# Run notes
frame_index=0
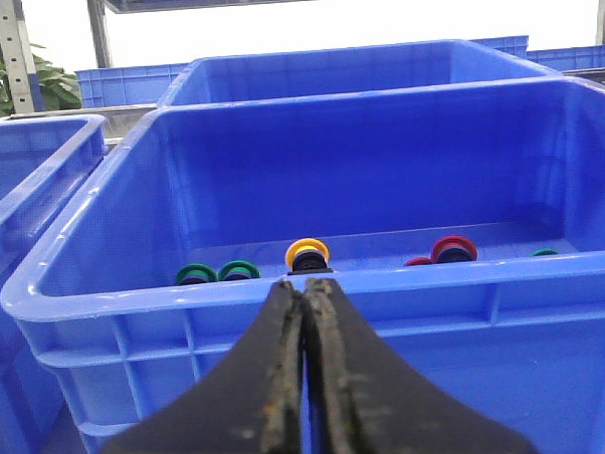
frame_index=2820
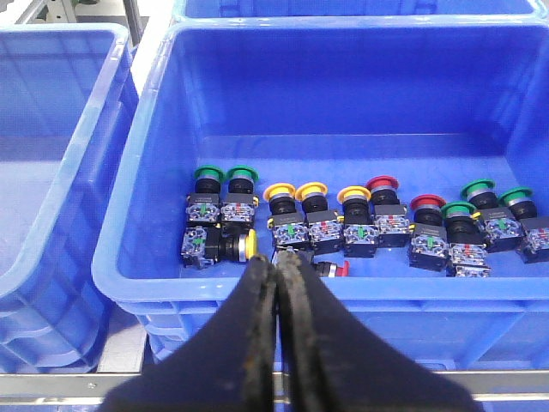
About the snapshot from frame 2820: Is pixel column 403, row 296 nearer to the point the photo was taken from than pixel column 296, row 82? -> yes
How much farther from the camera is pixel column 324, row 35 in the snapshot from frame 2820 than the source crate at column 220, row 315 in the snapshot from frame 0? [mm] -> 250 millimetres
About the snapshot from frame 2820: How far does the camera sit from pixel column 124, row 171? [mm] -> 319 millimetres
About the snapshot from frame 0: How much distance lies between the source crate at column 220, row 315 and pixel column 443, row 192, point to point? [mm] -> 379 millimetres
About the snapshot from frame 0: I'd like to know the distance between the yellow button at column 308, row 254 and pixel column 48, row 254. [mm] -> 218 millimetres
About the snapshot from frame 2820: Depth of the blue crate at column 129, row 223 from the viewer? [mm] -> 299 millimetres
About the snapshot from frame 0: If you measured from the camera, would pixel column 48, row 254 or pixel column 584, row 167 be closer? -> pixel column 48, row 254
